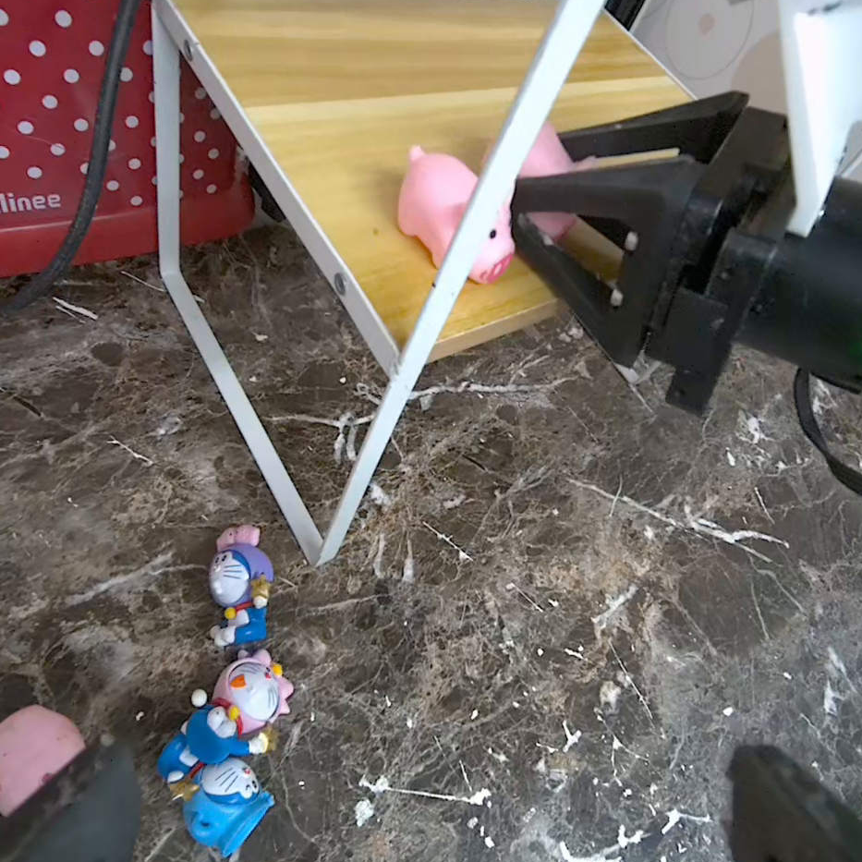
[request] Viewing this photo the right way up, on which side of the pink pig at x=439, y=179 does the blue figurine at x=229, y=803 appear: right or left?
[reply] left
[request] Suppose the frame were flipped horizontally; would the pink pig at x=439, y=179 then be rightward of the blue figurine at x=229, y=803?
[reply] no
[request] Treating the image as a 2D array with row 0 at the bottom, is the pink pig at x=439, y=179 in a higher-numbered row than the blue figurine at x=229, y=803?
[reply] yes
